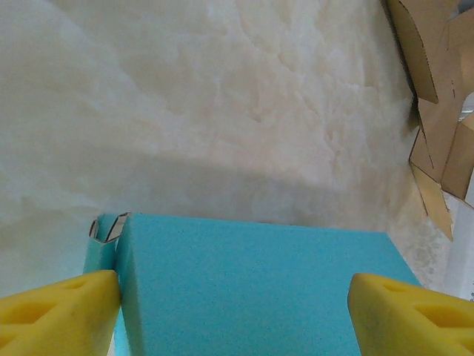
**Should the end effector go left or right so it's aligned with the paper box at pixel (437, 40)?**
right

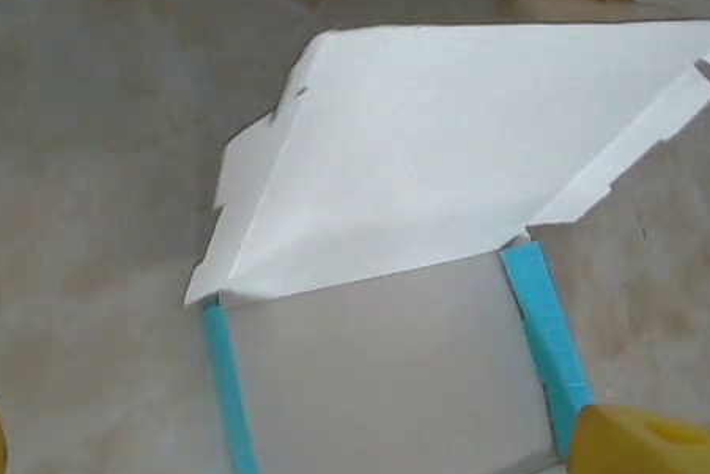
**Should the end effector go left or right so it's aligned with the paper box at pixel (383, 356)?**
right

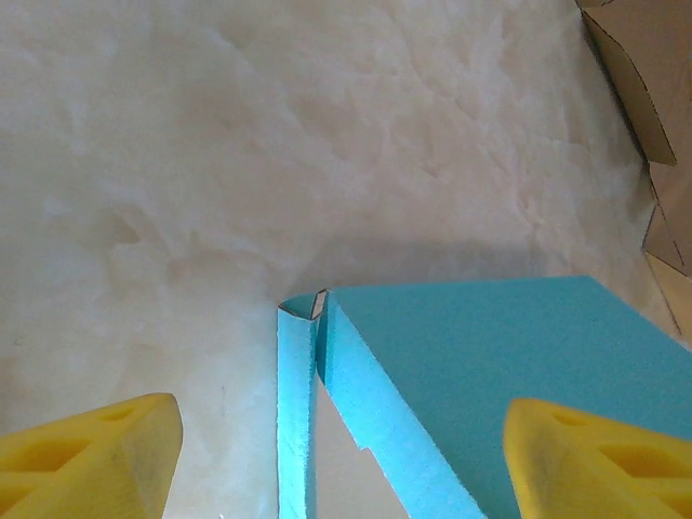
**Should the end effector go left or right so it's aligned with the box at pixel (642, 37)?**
right

